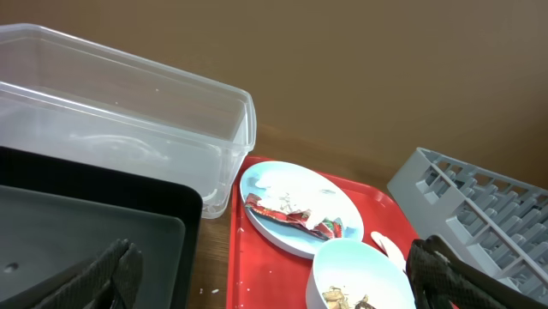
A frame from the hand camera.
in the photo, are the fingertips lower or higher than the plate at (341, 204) lower
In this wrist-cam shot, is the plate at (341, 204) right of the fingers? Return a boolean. true
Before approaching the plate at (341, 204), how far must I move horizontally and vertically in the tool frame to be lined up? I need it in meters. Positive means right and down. 0.101, 0.184
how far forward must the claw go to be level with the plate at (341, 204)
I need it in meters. 0.281
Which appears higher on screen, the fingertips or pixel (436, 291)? the fingertips
